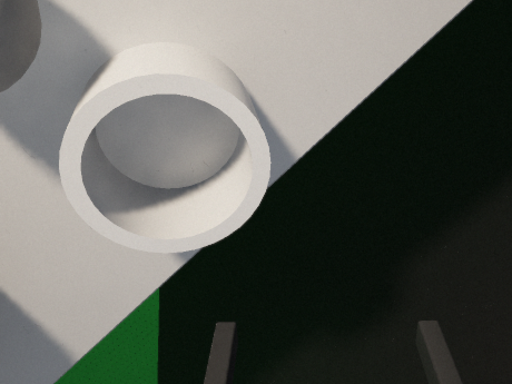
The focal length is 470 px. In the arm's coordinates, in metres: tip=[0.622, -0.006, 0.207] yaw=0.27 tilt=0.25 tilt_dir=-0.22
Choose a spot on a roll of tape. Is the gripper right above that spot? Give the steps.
Roll of tape: at (157, 207)
Going straight down, the gripper lands at: (262, 152)
Error right in the picture ~ -0.061 m
Error up in the picture ~ -0.015 m
Picture right, in the arm's axes = (cos(yaw), sin(yaw)) = (cos(0.27), sin(0.27)) = (0.964, 0.267)
Picture up, in the arm's axes = (-sin(yaw), cos(yaw)) = (-0.267, 0.964)
Move = error right * picture right + error up * picture up = -0.061 * (0.964, 0.267) + (-0.015) * (-0.267, 0.964) = (-0.055, -0.031) m
New position = tip + move = (0.622, -0.006) + (-0.055, -0.031) = (0.567, -0.037) m
Distance to move = sqrt((-0.055)**2 + (-0.031)**2) = 0.063 m
Lined up (within 0.02 m)? 0.063 >= 0.02, so no
